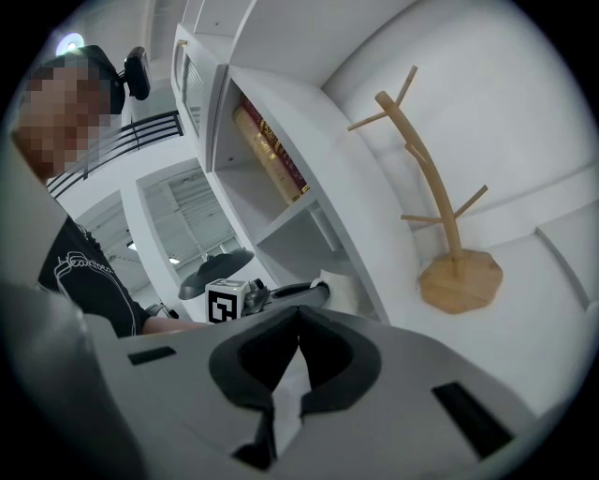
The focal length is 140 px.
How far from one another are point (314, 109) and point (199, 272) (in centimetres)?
77.0

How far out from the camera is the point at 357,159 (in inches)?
8.20

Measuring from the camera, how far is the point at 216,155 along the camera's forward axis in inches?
11.68

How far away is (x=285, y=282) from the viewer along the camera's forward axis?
38.3cm

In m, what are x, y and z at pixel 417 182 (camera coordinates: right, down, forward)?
(0.253, -0.120, 0.240)

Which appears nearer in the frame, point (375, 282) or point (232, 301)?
point (375, 282)

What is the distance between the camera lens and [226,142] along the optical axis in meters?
0.273

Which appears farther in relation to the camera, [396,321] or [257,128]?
[257,128]

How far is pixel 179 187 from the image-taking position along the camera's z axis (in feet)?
5.996

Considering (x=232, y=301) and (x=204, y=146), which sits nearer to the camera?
(x=232, y=301)

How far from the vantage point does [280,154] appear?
19.3 centimetres

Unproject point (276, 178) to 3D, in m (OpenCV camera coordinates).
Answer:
(-0.038, -0.097, 0.219)

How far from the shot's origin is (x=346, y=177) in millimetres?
171

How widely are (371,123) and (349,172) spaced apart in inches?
7.68

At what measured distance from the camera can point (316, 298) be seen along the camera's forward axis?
0.677 feet

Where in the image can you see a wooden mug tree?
(452, 256)

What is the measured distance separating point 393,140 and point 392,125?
32 millimetres

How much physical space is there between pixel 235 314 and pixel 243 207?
10.96 inches
